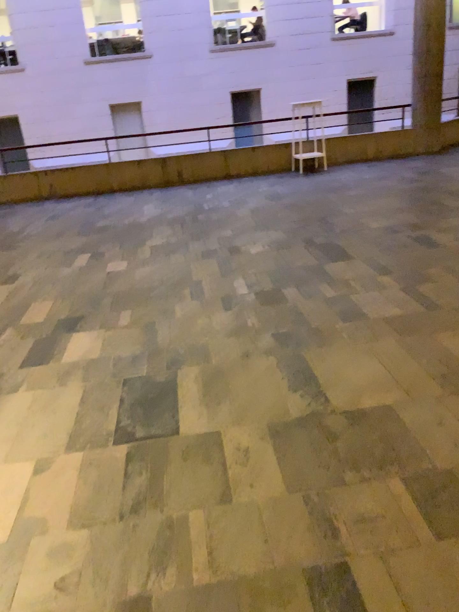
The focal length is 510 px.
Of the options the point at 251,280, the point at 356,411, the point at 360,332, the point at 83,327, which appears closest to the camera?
the point at 356,411

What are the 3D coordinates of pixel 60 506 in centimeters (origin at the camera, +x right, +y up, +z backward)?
(-63, -78, -190)

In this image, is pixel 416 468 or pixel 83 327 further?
pixel 83 327

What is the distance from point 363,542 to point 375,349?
1334 mm

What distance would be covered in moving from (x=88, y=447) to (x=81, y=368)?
2.70 ft

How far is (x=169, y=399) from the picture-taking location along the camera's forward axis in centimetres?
255

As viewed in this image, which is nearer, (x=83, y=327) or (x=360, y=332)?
(x=360, y=332)

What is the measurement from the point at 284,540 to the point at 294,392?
2.97 ft

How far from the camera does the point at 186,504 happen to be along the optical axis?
1.86 meters

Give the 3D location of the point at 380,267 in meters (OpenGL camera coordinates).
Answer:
(1.21, 0.25, -4.05)

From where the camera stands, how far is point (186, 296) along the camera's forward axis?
12.9 ft

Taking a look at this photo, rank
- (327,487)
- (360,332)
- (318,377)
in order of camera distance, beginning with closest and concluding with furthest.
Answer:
(327,487) → (318,377) → (360,332)

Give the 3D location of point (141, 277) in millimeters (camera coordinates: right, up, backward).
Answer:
(-775, 195, -4512)

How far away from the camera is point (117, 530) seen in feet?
5.81

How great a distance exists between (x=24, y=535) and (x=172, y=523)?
533 mm

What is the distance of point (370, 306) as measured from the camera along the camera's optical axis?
3357mm

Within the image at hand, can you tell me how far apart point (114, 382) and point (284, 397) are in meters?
0.94

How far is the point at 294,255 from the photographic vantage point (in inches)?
183

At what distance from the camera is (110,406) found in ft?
8.33

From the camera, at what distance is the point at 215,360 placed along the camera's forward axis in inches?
113

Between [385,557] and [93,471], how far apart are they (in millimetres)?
1159

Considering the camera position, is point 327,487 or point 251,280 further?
point 251,280

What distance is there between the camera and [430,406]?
2260 mm
